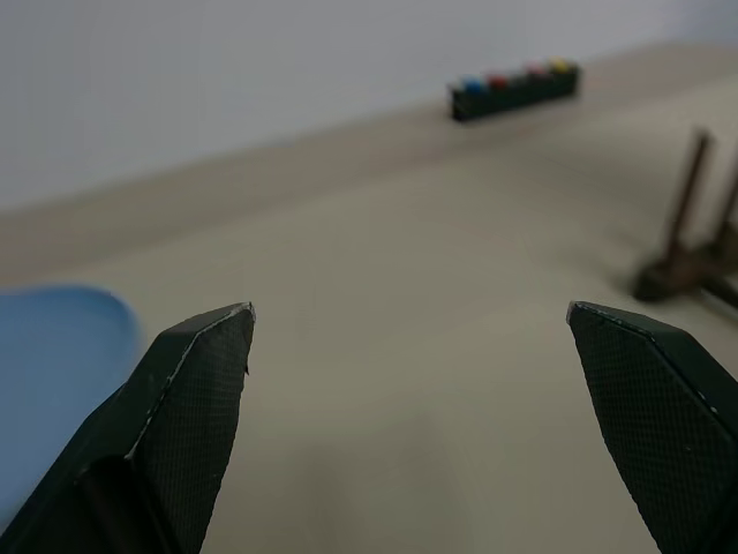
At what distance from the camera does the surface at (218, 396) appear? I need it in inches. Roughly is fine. 3
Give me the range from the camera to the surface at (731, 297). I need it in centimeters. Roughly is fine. 25
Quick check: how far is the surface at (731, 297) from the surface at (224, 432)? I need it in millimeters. 283
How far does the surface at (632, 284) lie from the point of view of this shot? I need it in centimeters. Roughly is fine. 28
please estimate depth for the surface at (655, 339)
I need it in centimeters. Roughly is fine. 7
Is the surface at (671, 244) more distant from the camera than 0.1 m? Yes
